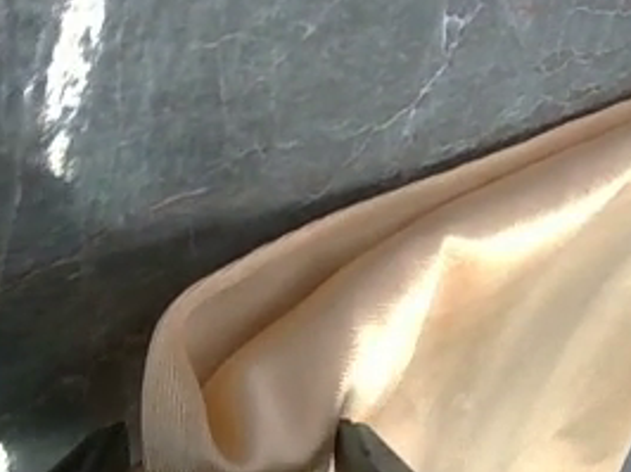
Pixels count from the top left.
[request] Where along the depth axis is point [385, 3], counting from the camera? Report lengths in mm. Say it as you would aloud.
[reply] one hundred forty-nine millimetres
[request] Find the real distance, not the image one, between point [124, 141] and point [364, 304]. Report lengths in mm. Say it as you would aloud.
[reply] fifty-seven millimetres
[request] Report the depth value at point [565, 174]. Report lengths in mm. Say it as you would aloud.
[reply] two hundred four millimetres
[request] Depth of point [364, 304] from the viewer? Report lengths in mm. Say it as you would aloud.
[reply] one hundred sixty-two millimetres
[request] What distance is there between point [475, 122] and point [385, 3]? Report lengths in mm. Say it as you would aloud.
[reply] forty-four millimetres
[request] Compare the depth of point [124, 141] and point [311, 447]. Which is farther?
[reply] point [311, 447]
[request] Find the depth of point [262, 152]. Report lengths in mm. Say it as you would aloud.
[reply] one hundred forty-five millimetres
